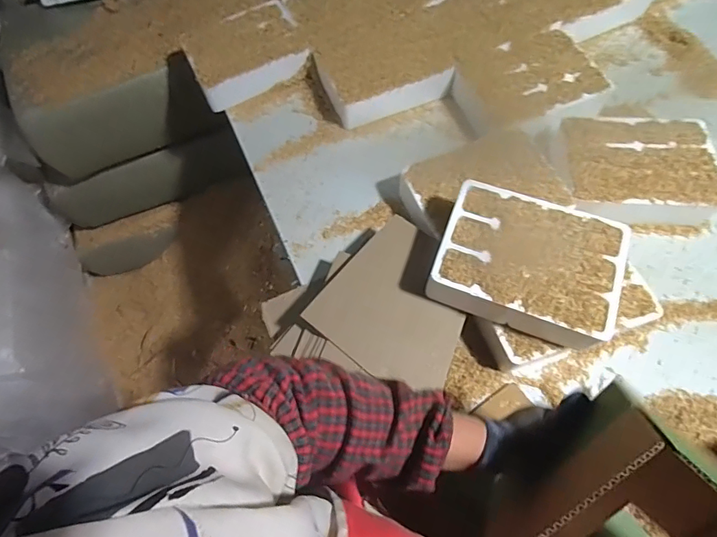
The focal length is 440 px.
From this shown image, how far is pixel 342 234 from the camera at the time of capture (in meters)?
0.822

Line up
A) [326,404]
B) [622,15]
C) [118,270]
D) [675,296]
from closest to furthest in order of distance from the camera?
[326,404], [675,296], [622,15], [118,270]

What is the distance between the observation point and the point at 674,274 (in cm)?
80.2

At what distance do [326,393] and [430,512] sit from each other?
0.276 m

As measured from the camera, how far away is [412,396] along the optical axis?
0.420m

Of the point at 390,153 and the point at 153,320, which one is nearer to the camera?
the point at 390,153

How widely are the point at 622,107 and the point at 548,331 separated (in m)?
0.612

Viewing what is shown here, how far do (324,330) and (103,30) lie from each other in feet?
3.470

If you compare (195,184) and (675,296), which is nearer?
(675,296)

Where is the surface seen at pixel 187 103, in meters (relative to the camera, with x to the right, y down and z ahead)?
(-0.458, -0.437, 1.136)

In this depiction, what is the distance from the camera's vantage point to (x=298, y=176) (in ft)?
2.899

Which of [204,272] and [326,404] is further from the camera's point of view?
[204,272]

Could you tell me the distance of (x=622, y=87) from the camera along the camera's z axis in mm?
996

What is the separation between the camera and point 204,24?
3.310 ft

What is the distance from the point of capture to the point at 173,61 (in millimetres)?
1051

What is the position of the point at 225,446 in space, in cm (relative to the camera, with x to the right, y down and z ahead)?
(-7.8, 10.3, 24.5)

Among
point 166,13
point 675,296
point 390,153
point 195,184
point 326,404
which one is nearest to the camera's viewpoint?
point 326,404

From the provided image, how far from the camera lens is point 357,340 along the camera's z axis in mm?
658

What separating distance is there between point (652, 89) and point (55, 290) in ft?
5.178

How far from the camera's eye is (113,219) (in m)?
1.400

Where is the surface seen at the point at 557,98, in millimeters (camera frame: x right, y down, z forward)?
(373, -323, 868)

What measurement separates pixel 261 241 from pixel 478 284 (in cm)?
100.1

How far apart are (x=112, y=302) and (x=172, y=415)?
4.856 ft
